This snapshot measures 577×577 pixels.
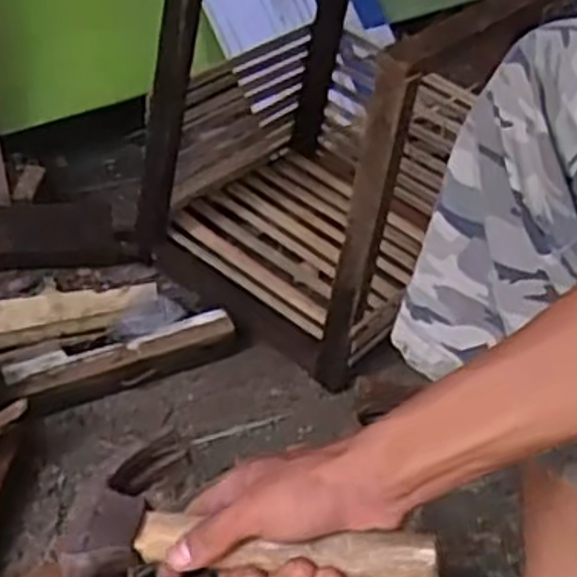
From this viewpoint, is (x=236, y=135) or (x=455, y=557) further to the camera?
(x=236, y=135)

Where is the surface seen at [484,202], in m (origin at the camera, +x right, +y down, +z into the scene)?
(0.132, -0.058, 0.617)

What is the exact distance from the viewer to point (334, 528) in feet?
1.683

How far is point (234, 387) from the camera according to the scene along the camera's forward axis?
0.967 m

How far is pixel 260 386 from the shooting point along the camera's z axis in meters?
0.976

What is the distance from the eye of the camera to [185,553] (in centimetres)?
52.7

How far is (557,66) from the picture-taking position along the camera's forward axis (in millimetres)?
536

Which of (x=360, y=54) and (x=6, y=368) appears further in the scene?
(x=360, y=54)

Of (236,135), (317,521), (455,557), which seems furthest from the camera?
(236,135)

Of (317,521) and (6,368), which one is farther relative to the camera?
(6,368)

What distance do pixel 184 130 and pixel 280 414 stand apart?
0.335 m

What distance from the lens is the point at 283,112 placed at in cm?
118.0

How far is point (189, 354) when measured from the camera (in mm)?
955

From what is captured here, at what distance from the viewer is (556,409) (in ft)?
1.568

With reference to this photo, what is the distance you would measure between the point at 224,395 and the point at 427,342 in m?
0.333

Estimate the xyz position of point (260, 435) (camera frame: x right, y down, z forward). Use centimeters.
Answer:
(-2.6, 14.2, 91.9)

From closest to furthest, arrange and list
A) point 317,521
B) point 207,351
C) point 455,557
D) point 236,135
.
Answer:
point 317,521
point 455,557
point 207,351
point 236,135

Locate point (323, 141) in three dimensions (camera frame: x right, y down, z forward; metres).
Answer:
(0.048, -0.199, 1.242)

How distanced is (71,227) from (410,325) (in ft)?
1.619

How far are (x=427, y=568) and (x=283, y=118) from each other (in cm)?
78.2

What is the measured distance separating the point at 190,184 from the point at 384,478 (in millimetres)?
688

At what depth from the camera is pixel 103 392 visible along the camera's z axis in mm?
922

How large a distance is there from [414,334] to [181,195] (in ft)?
1.702
